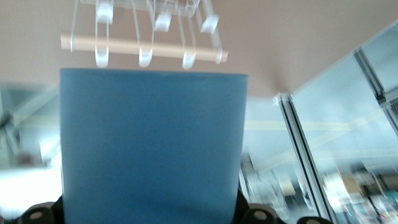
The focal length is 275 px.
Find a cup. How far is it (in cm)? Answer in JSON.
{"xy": [153, 152], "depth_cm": 8.6}
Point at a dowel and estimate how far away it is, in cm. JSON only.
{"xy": [145, 48], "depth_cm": 39.7}
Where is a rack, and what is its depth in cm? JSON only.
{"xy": [147, 3], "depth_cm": 55.2}
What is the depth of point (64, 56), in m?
0.672
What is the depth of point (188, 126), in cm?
8.6
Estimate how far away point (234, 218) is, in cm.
11.3
